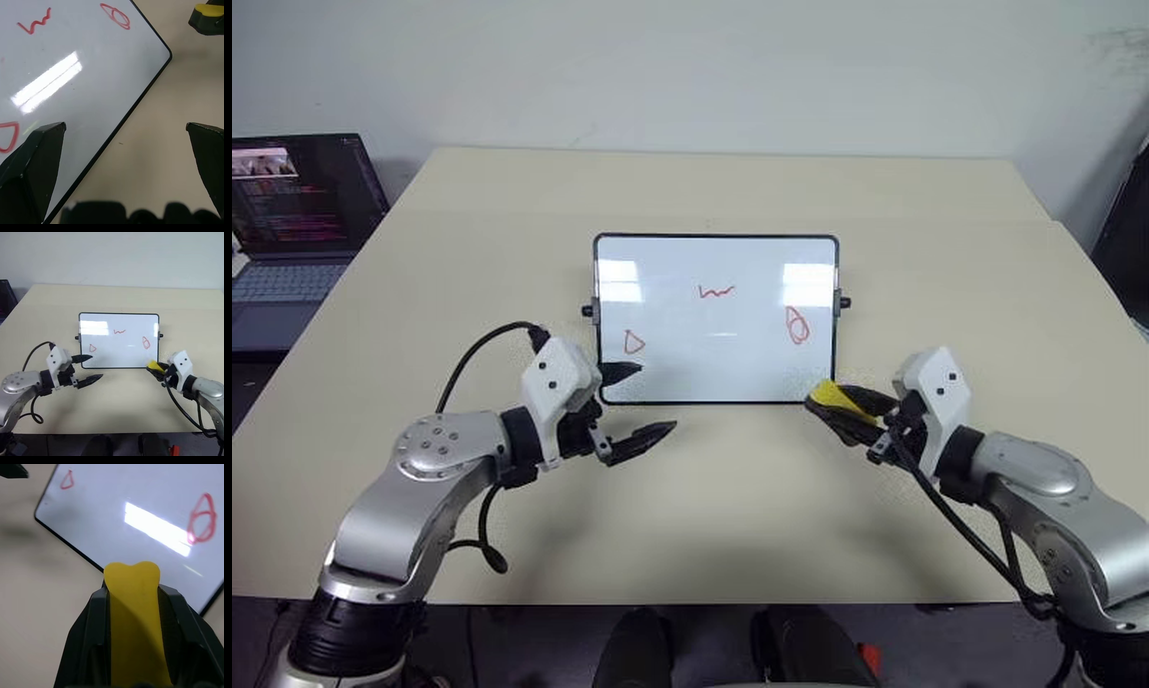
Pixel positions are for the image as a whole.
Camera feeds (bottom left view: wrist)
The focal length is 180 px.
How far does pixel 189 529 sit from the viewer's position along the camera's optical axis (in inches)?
6.66

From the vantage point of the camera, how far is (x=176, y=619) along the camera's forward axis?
0.221ft

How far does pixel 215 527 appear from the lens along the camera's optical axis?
0.159 meters

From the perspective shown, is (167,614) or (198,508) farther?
(198,508)

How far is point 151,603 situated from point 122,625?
1.8 centimetres

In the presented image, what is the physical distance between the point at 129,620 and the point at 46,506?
0.845ft

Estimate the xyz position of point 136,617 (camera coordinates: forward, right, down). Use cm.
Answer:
(8.7, 1.2, 2.0)

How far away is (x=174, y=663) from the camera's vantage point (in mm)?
69

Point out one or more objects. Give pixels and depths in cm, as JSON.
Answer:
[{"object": "eraser", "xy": [133, 618], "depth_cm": 8.7}]

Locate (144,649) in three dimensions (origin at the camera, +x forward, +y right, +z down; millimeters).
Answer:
(81, 15, 33)

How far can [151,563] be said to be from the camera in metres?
0.104

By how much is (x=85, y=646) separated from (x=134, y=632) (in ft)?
0.100

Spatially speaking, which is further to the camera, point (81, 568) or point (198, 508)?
point (81, 568)

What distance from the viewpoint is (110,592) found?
0.094 metres

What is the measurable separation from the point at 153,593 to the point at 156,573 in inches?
0.52

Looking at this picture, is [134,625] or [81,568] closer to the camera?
[134,625]

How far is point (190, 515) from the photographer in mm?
170

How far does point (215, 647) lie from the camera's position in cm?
6.0
